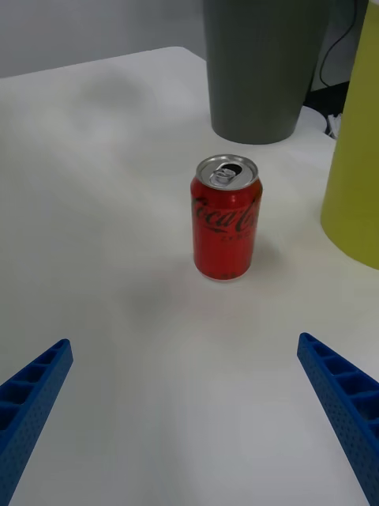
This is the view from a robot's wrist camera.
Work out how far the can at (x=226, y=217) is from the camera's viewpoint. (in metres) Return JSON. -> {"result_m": 0.271}
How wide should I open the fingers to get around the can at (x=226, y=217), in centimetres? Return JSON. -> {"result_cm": 6.1}
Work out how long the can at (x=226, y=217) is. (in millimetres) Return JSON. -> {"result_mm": 130}
